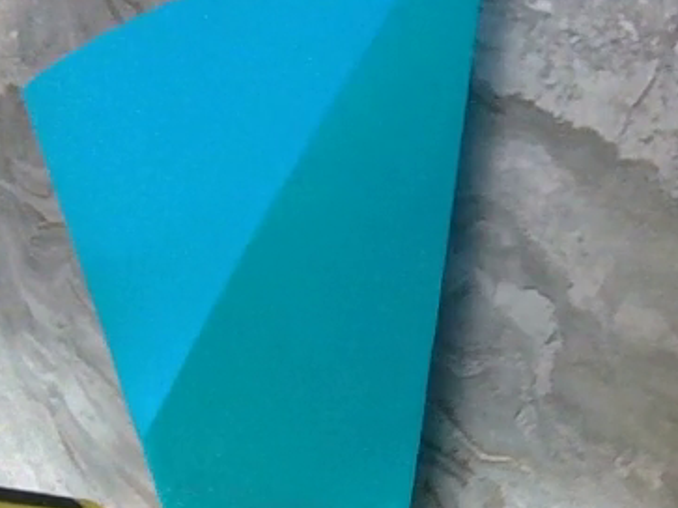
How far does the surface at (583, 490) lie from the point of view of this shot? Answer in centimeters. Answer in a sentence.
Seen from the camera, the surface at (583, 490) lies at a depth of 10.8 cm.

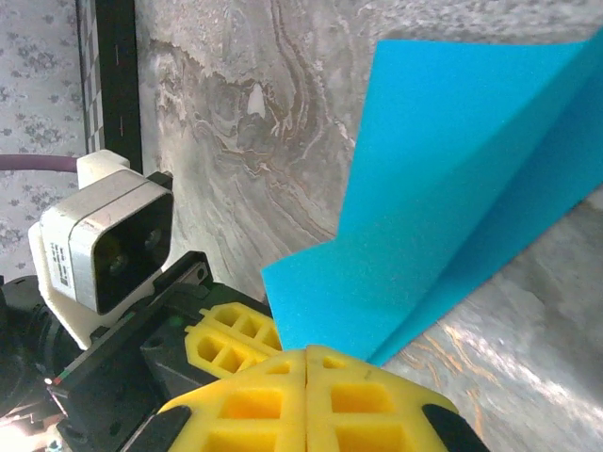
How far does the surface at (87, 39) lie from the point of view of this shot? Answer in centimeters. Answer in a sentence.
Seen from the camera, the surface at (87, 39) lies at a depth of 46.7 cm.

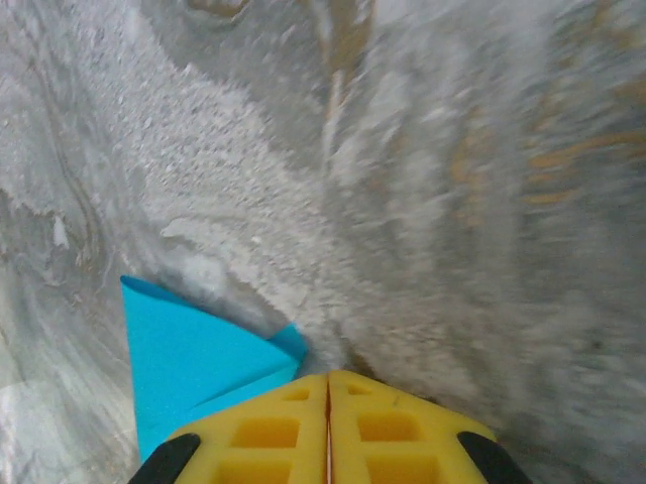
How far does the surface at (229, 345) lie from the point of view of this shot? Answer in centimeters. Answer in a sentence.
Seen from the camera, the surface at (229, 345) lies at a depth of 11.8 cm.

